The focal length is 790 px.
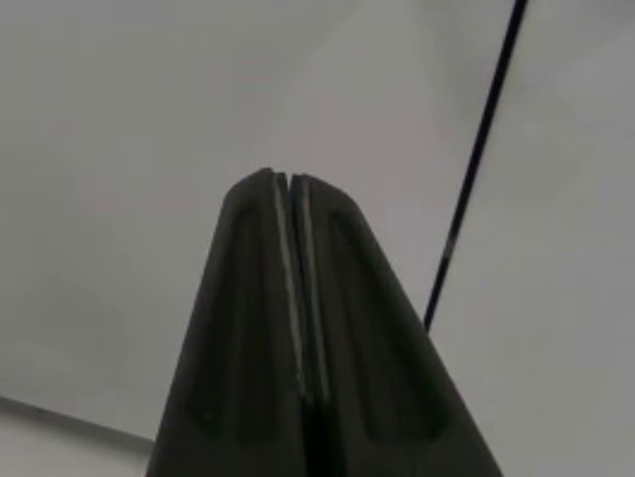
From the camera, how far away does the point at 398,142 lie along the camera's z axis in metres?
0.341

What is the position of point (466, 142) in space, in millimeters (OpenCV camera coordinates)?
(60, -40, 335)

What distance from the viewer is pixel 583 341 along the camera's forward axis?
1.414 feet

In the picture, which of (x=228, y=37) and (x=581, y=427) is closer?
(x=228, y=37)

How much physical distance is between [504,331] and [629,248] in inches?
3.69

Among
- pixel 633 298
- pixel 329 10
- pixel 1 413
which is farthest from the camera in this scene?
pixel 1 413

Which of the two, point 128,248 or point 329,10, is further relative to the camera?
point 128,248

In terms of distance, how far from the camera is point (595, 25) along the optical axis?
0.910 feet

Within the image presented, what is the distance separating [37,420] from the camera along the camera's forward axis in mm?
763

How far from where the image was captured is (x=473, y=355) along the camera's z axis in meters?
0.464

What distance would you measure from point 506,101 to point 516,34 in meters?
0.033

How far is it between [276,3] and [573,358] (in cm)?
26.4

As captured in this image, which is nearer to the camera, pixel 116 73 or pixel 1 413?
pixel 116 73

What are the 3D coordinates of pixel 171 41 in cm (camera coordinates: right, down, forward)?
(-6.0, -8.0, 31.6)

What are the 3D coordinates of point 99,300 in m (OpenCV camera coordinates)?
(-0.142, 0.041, 0.502)

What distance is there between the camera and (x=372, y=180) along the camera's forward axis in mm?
363

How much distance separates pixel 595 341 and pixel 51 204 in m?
0.299

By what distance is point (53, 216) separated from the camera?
0.435 m

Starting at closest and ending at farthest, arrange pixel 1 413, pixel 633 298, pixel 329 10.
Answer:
pixel 329 10 < pixel 633 298 < pixel 1 413

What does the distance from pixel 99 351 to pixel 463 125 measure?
343 mm

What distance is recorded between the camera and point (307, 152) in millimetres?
355

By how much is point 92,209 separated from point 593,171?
0.250m

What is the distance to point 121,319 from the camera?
51.7 cm
